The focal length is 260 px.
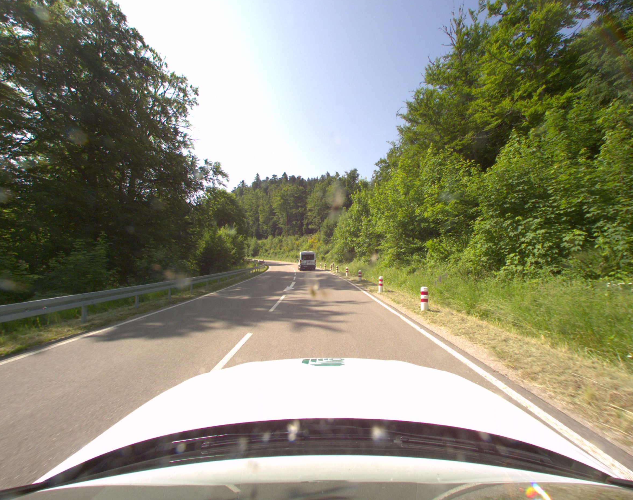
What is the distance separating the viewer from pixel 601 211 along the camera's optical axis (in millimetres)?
6321

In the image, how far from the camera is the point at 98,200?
22.7 m

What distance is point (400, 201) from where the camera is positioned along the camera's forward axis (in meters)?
19.5

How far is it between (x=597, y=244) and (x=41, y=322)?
611 inches

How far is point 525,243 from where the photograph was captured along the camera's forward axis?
8.59 meters

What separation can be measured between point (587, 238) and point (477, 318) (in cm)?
507

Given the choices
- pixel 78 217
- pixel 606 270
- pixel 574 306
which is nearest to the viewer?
pixel 574 306

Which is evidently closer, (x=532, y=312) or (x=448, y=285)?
(x=532, y=312)

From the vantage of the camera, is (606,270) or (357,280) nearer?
(606,270)

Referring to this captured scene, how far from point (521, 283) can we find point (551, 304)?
3101 millimetres

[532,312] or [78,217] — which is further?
[78,217]

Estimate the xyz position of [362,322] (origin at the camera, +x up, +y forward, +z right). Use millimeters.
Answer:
(-1732, 6274, 1123)

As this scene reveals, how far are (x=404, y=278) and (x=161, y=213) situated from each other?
23.2 meters

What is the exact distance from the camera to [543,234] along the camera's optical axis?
26.7 feet

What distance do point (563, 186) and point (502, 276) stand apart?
125 inches

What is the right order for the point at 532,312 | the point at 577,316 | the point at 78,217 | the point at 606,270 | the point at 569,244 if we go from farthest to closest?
the point at 78,217, the point at 569,244, the point at 606,270, the point at 532,312, the point at 577,316

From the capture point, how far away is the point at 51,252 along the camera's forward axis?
55.6 ft

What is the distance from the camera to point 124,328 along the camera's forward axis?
616cm

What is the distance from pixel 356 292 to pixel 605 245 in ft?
26.0

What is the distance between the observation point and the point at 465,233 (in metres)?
12.7

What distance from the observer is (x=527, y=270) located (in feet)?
26.9

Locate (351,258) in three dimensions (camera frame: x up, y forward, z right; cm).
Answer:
(-111, 3498, 468)

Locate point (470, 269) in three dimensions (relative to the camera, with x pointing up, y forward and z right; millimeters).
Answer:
(-716, 9729, 5787)
